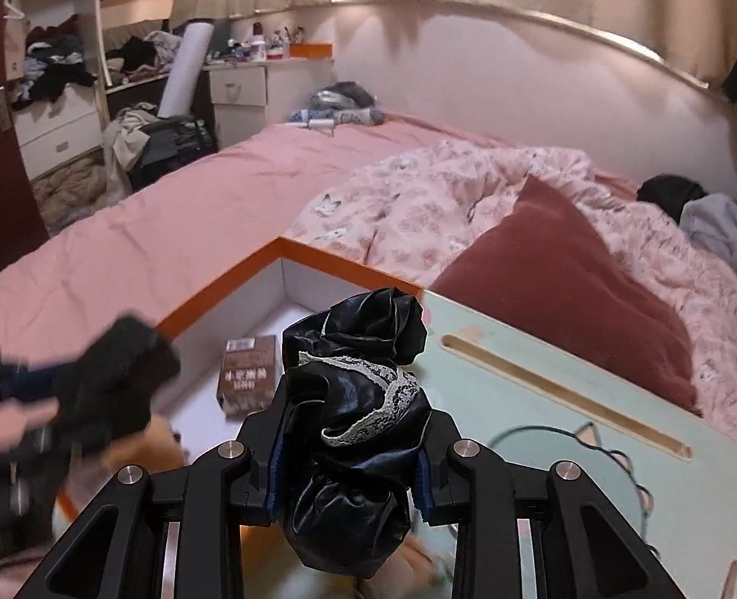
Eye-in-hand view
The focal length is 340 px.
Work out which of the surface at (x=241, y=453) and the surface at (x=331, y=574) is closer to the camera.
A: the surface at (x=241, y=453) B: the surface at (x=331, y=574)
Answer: A
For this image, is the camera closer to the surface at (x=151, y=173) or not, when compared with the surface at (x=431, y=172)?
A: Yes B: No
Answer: B
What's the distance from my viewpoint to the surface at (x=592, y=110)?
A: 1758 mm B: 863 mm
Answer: B
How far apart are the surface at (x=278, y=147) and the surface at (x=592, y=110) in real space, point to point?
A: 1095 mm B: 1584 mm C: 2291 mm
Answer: A
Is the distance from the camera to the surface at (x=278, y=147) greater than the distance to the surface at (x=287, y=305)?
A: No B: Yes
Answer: B
